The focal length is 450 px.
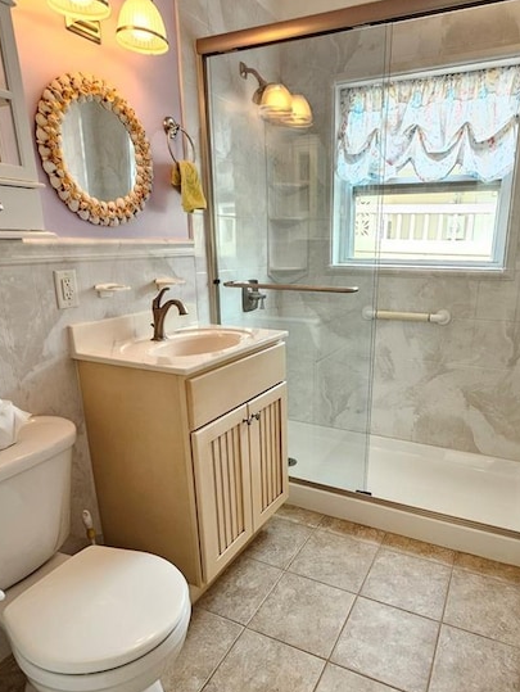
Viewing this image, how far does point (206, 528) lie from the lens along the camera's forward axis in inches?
57.3

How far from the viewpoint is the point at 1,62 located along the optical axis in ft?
4.17

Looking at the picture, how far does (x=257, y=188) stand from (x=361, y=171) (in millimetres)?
553

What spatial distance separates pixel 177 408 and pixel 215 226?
3.54 ft

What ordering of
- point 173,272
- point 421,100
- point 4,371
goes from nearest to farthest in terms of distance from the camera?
point 4,371
point 173,272
point 421,100

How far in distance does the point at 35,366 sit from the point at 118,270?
0.44 meters

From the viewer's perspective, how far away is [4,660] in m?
1.39

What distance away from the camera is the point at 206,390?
4.60ft

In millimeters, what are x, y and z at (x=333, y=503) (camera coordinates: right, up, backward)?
(345, -740, -2027)

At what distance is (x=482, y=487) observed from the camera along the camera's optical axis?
2077 mm

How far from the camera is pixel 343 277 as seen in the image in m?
2.46

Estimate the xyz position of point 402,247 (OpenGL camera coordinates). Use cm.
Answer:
(80, 53, -248)

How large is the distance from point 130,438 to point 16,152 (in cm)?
85

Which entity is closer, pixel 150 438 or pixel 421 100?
pixel 150 438

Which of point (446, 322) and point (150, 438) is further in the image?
point (446, 322)

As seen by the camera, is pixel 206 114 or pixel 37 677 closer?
pixel 37 677

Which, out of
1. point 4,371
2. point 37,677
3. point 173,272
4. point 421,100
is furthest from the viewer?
point 421,100

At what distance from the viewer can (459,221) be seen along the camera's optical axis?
233 cm

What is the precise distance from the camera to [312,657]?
1312mm

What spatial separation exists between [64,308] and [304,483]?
129 cm

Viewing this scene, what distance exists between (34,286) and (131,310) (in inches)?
14.7

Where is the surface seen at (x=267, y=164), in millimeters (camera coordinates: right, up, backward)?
(57, 935, -2482)

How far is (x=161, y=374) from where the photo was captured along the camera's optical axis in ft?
4.48
